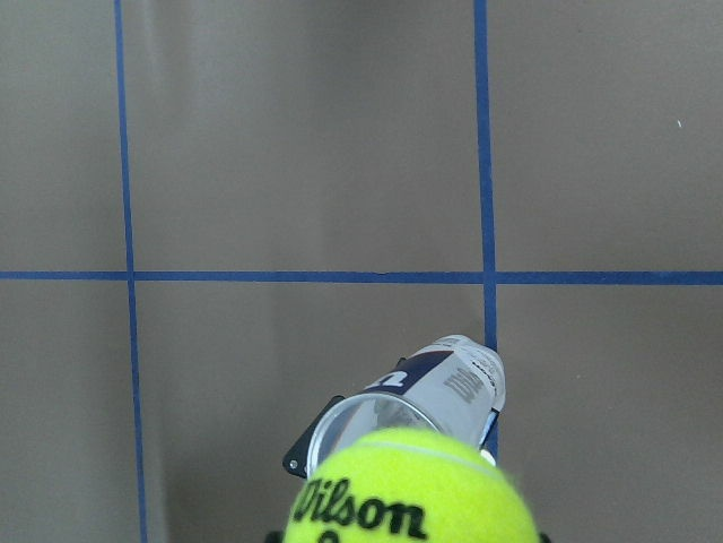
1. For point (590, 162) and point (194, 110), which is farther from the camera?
point (194, 110)
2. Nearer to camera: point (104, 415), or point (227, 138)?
point (227, 138)
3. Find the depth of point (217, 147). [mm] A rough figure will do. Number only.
534
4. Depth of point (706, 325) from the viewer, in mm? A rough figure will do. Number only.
373
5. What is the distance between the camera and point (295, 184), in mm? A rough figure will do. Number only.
500
